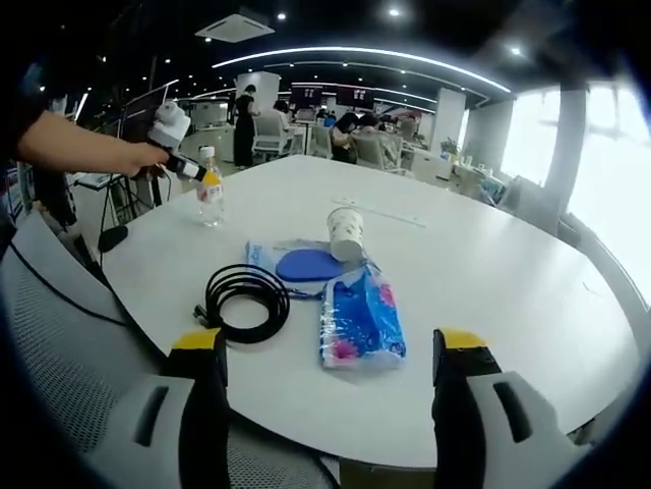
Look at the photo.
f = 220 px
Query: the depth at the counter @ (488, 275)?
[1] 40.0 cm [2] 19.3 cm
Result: 1
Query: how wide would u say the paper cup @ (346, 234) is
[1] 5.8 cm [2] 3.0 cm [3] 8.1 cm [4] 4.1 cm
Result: 1
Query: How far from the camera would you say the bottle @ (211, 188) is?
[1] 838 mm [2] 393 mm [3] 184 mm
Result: 2
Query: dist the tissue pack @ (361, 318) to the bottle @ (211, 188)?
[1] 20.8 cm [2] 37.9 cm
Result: 2
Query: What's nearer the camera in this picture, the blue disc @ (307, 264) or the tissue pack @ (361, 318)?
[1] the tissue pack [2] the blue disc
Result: 1
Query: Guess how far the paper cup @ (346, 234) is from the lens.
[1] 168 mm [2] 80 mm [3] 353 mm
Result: 3
